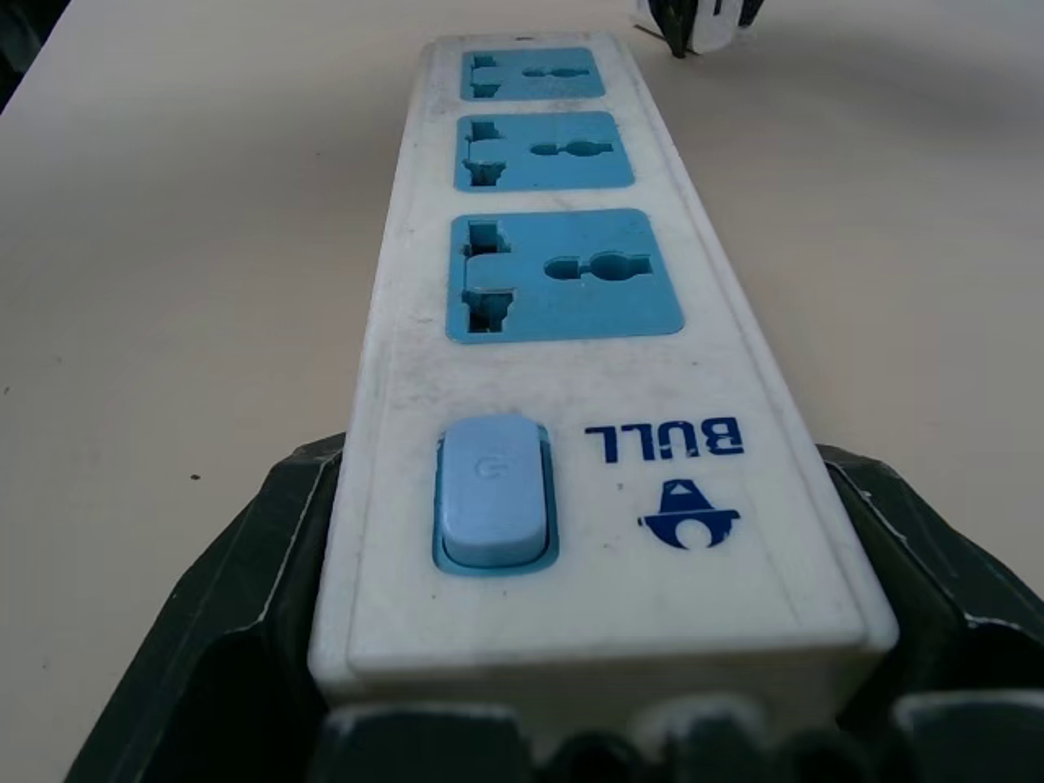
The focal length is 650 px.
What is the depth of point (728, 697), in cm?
6.3
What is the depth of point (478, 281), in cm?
9.4
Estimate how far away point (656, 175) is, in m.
0.117
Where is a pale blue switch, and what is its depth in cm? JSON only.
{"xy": [491, 488], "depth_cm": 6.6}
